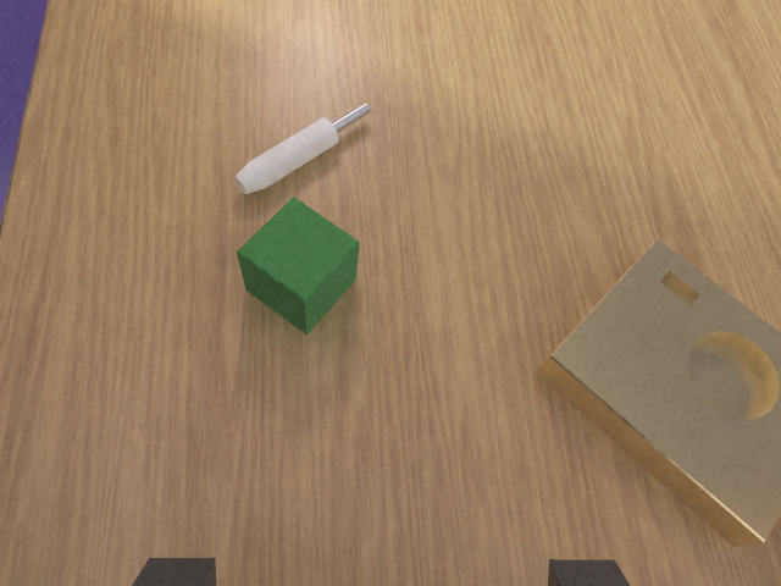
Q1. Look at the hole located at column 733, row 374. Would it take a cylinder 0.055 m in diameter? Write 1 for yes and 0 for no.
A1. 0

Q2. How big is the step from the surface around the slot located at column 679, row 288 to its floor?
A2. 0.004 m

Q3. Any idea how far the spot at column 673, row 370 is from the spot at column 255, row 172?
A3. 0.143 m

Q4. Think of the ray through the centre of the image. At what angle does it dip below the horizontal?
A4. 63°

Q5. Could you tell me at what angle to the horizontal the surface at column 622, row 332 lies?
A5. 0°

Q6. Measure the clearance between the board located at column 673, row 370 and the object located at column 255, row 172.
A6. 0.103 m

